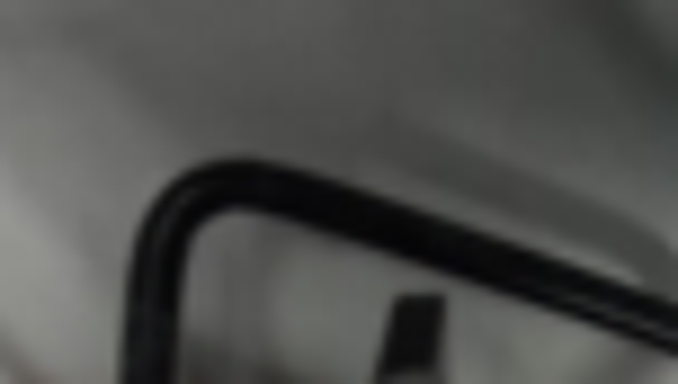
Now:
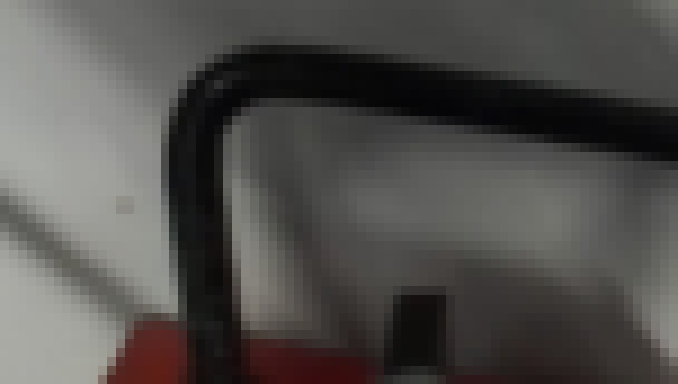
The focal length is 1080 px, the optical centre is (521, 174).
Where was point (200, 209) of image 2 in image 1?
moved
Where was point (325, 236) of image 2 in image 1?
out of view
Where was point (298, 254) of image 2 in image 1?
out of view
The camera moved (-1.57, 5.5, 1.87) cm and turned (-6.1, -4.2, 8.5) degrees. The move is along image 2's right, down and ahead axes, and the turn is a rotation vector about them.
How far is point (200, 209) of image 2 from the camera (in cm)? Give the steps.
Same point in image 1: it moved, so can't triangulate
Estimated depth ≈ 15.8 cm
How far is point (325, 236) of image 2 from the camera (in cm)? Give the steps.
Same point in image 1: out of view, so can't triangulate
Estimated depth ≈ 20.0 cm
